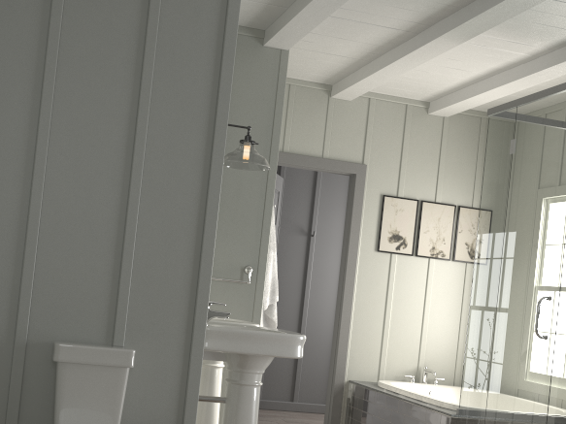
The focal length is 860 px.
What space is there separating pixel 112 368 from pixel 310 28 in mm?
2655

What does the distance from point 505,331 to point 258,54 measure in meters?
2.36

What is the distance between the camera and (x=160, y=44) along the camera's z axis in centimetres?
371

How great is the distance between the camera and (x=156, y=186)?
367 centimetres

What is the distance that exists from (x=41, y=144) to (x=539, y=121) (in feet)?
9.13

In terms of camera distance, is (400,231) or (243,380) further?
(400,231)

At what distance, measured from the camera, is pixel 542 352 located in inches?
178

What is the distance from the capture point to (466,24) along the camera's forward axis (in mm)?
4939

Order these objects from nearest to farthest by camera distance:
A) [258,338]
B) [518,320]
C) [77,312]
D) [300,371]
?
[77,312], [258,338], [518,320], [300,371]

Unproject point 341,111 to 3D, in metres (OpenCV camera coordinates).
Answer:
(0.46, -0.80, 6.95)

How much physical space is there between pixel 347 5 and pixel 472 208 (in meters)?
2.70

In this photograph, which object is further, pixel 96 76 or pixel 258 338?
pixel 258 338

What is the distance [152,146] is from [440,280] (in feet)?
13.1

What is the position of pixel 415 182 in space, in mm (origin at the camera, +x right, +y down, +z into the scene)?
(1074, -232, 7104)

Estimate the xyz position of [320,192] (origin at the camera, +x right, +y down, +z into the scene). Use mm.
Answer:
(358, -180, 8248)

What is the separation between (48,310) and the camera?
3498mm

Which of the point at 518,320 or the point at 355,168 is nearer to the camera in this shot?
the point at 518,320

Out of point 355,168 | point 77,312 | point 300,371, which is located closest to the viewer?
point 77,312

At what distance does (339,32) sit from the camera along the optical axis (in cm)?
560

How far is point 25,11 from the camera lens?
11.7ft

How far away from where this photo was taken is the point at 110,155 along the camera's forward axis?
11.9 feet

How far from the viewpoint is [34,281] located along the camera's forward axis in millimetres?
3489

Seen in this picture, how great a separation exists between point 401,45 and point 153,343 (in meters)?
2.97
